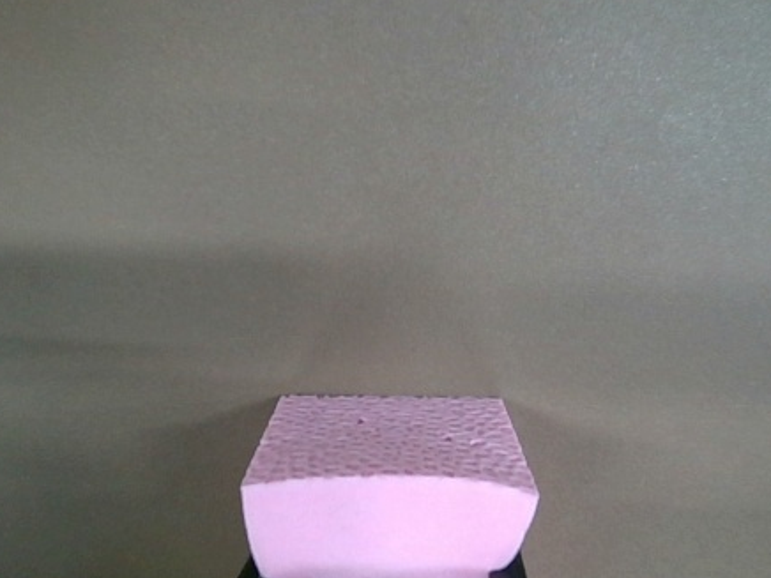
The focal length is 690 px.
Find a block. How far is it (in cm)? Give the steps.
Pixel: (363, 486)
Opposite edges: (241, 491), (532, 481)
Size in pixels = √((532 − 241)² + (491 − 481)²) = 291 px
True size ≈ 5.6 cm
Distance from the camera = focal length × true size ÷ size in pixels = 690 × 5.6 ÷ 291 = 13.3 cm
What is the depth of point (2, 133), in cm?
17.2
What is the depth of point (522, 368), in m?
0.185
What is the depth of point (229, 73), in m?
0.170
